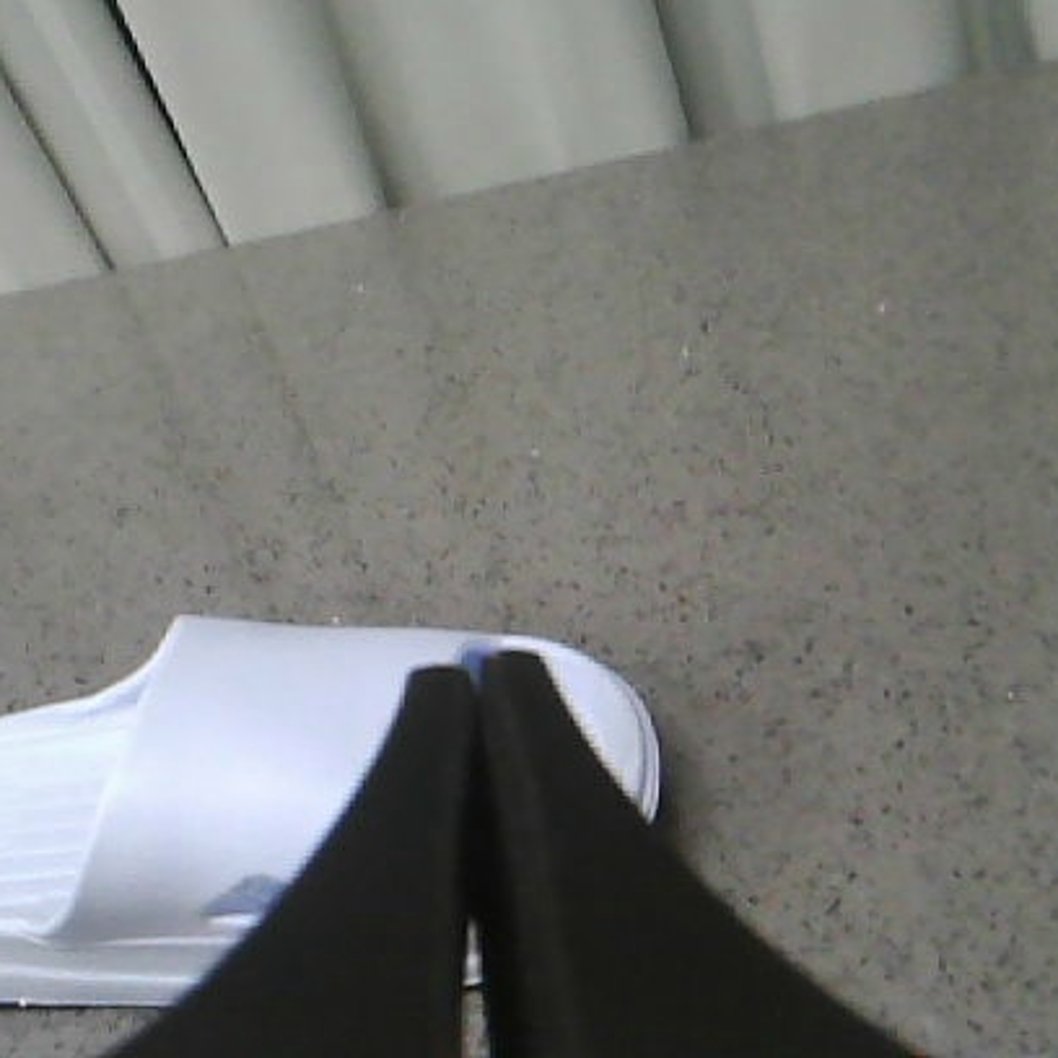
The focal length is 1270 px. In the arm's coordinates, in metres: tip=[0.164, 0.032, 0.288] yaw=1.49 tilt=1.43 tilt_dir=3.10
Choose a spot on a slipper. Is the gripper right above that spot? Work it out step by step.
Slipper: pixel (133, 792)
Going straight down, the gripper lands: below the image
Gap right in the image ≈ -0.113 m
Gap up in the image ≈ 0.123 m
Image right, in the arm's axes = (cos(yaw), sin(yaw)) = (cos(1.49), sin(1.49)) = (0.081, 0.997)
Image up, in the arm's axes = (-sin(yaw), cos(yaw)) = (-0.997, 0.081)
Move = gap right × image right + gap up × image up = -0.113 × (0.081, 0.997) + 0.123 × (-0.997, 0.081) = (-0.132, -0.103) m
Goal = tip + move = (0.164, 0.032) + (-0.132, -0.103) = (0.032, -0.071) m
Length of the move = √((-0.132)² + (-0.103)²) = 0.167 m
Lined up (within 0.02 m)? 0.167 ≥ 0.02, so no
